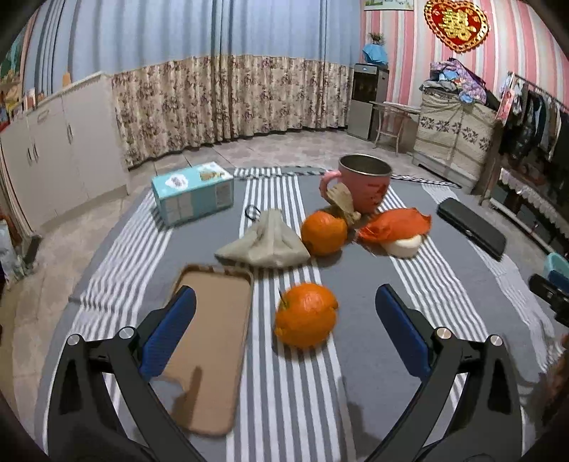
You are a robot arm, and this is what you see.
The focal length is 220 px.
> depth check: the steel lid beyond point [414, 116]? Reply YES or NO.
No steel lid in this image
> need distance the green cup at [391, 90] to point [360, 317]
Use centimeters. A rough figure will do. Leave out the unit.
Not in frame
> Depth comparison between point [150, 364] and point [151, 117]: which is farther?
point [151, 117]
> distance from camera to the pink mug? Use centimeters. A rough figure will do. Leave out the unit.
26
